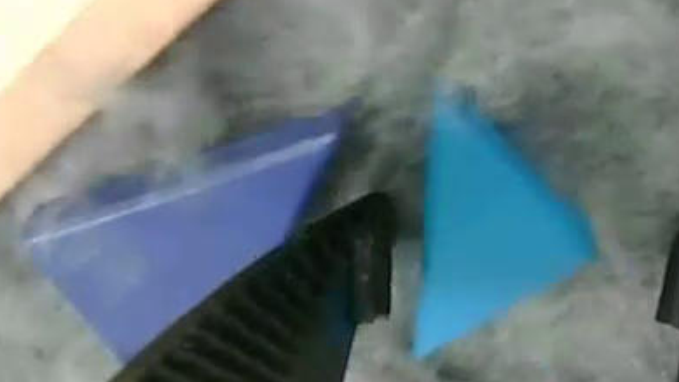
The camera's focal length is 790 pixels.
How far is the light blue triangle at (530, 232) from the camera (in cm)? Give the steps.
Actual span ≈ 2.4 cm
Endpoints: (422, 225), (594, 237)
Apparent span = √((594 − 422)² + (237 − 225)²) = 172 px
Distance from the camera = focal length × actual span / apparent span = 790 × 2.4 / 172 = 11.0 cm
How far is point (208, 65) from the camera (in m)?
0.108
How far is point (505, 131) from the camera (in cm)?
11.0
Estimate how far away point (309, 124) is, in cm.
10.8
